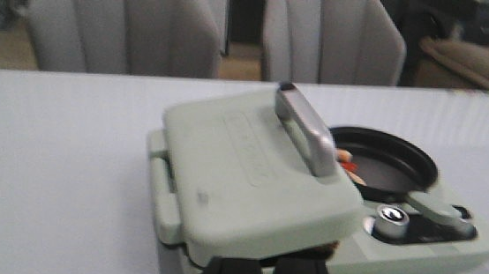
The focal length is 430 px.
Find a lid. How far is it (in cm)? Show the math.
Position in the image: (265, 191)
Edge pixels: (177, 190), (334, 159)
Span in the image = sqrt((334 - 177)^2 + (190 - 159)^2) = 160 px
Physical span ≈ 15.0 cm
Distance = focal length * physical span / span in the image = 430 * 15.0 / 160 = 40.3 cm
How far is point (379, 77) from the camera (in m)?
1.408
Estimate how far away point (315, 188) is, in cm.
39.3
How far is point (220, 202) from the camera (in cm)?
38.6
